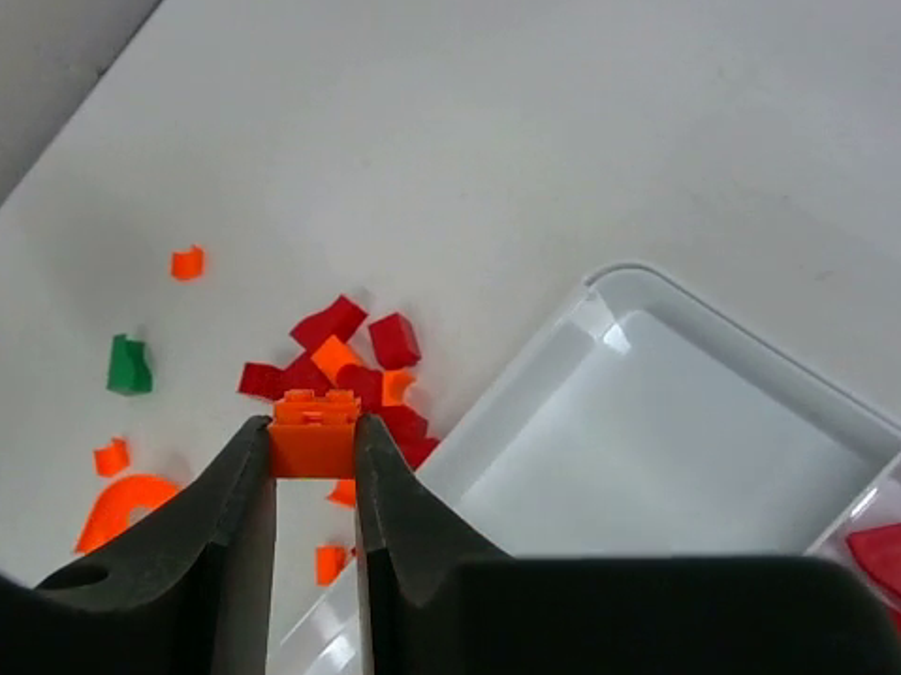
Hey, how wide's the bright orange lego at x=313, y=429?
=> 0.6 inches
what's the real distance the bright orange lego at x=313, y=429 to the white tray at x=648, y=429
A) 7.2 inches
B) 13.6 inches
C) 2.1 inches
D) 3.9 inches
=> A
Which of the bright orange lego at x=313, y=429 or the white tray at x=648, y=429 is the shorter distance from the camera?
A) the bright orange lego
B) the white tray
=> A
